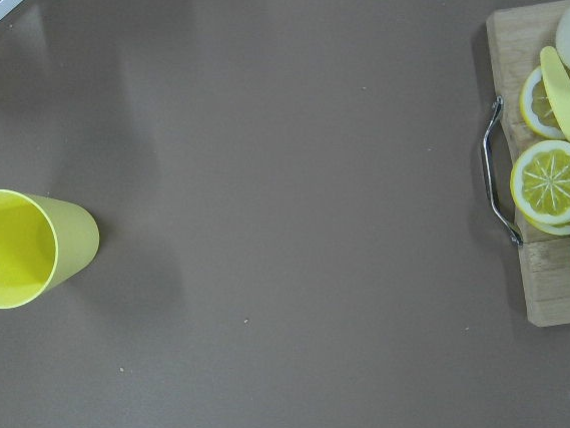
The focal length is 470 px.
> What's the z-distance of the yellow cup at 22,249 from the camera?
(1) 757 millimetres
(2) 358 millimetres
(2) 358 millimetres
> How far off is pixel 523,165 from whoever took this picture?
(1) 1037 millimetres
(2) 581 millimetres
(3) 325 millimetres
(3) 325 millimetres
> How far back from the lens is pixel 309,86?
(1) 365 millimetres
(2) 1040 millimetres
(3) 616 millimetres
(1) 365 millimetres
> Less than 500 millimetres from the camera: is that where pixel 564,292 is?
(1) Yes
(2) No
(1) Yes
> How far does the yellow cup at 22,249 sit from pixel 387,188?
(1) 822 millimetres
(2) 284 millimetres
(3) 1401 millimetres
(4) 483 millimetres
(2) 284 millimetres
